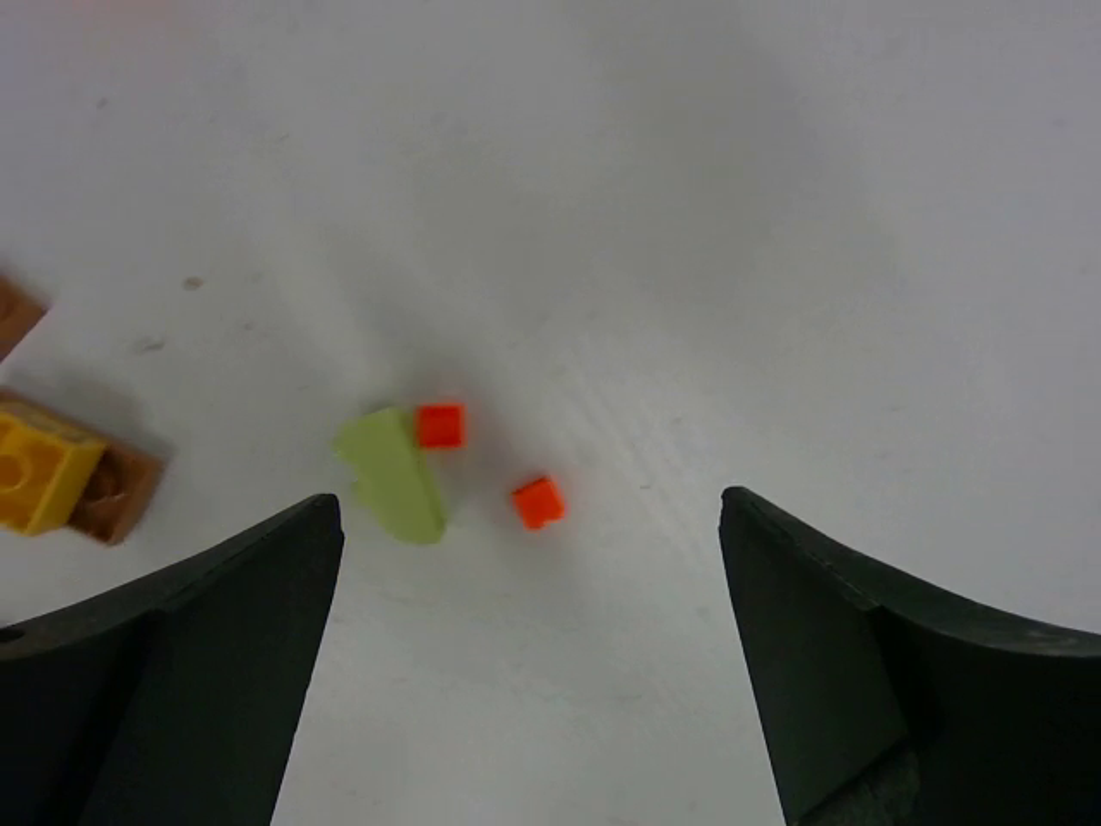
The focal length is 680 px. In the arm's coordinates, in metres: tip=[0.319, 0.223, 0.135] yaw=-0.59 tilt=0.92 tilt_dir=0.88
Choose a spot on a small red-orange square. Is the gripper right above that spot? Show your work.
Small red-orange square: at (541, 503)
Spot straight below the gripper: (506, 481)
Offset right in the picture ~ 0.012 m
Offset up in the picture ~ -0.007 m
Picture right, in the arm's axes = (cos(yaw), sin(yaw)) = (cos(-0.59), sin(-0.59)) = (0.831, -0.556)
Picture up, in the arm's axes = (-sin(yaw), cos(yaw)) = (0.556, 0.831)
Move = offset right * picture right + offset up * picture up = 0.012 * (0.831, -0.556) + (-0.007) * (0.556, 0.831) = (0.006, -0.012) m
Goal = tip + move = (0.319, 0.223) + (0.006, -0.012) = (0.325, 0.211) m
Length of the move = sqrt(0.006**2 + (-0.012)**2) = 0.013 m
Lined up (within 0.02 m)? 0.013 < 0.02, so yes
